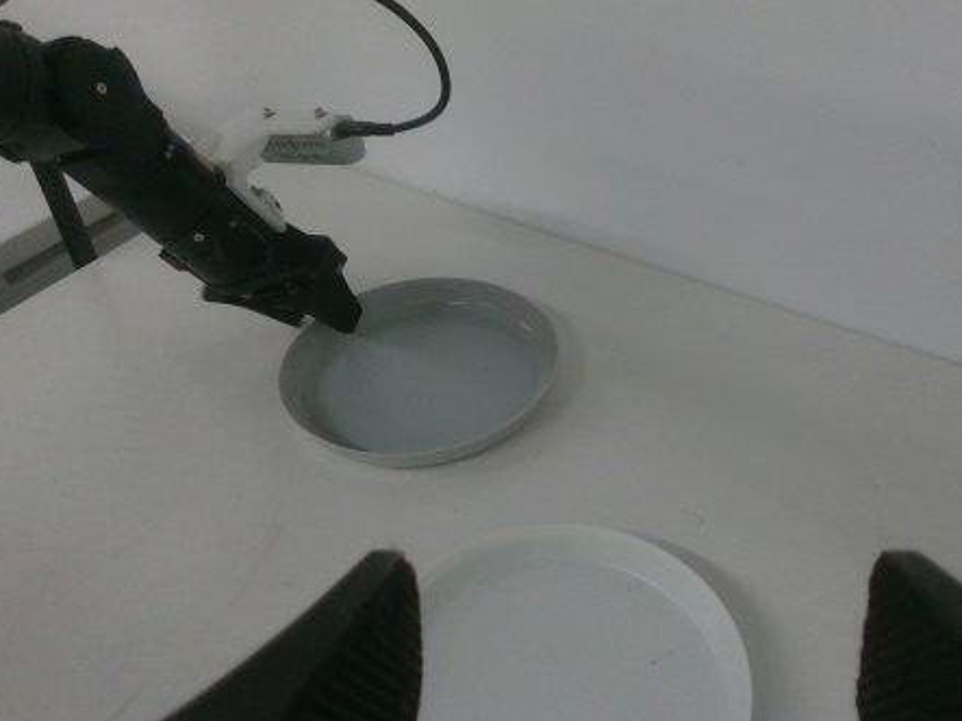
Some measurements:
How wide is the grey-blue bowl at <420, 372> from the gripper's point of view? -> ~18.2 cm.
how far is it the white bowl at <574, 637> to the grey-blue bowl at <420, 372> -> ~22.3 cm.
